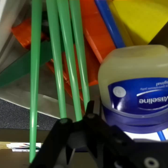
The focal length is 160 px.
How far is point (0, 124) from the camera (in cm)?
157.0
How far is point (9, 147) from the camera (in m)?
1.579
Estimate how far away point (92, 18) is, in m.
0.142
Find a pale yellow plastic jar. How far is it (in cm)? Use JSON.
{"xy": [141, 68], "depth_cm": 12.0}
